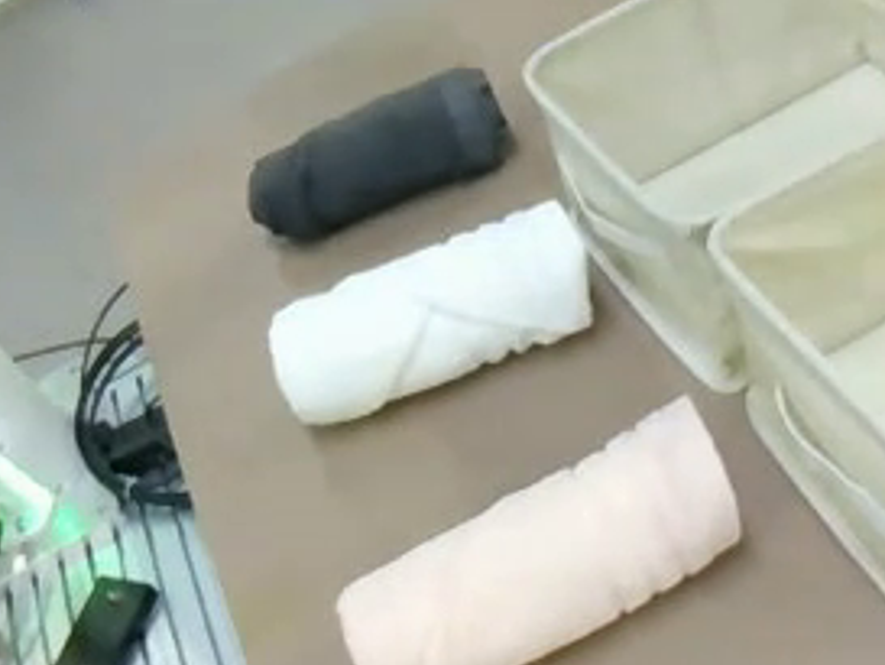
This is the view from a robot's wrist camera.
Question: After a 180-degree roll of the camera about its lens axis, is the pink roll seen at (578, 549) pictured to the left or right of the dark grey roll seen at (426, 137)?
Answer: left

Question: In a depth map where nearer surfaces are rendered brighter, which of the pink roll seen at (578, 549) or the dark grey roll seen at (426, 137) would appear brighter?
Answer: the pink roll

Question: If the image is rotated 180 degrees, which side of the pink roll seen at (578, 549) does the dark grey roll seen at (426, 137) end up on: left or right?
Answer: right

